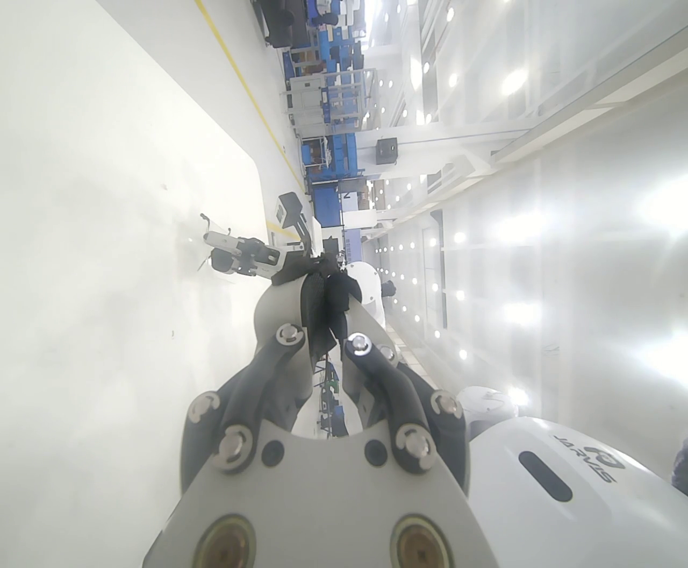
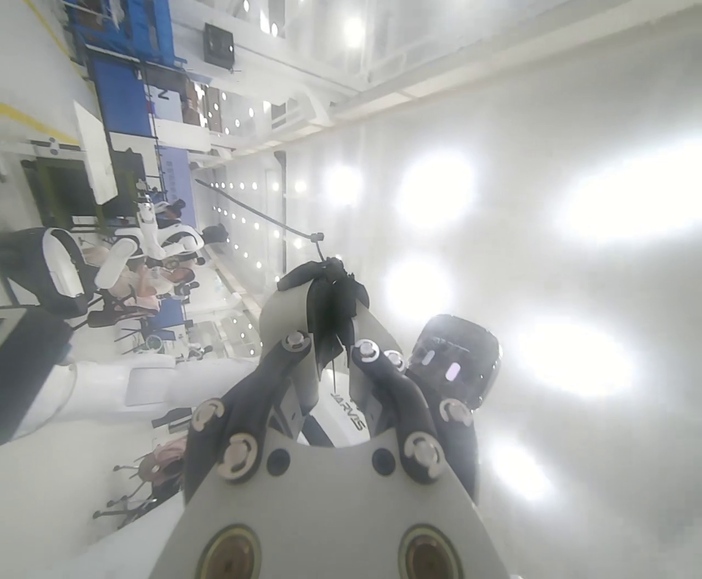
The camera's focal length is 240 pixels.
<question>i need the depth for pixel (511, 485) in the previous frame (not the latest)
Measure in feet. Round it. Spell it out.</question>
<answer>one foot</answer>
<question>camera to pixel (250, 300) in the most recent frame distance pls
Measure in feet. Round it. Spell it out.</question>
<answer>thirty-one feet</answer>
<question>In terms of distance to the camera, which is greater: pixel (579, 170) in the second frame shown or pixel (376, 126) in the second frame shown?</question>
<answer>pixel (376, 126) in the second frame shown</answer>
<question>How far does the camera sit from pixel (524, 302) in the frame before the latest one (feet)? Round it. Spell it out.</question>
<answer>nineteen feet</answer>
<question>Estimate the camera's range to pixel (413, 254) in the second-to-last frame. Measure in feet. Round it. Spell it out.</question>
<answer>twenty-seven feet</answer>
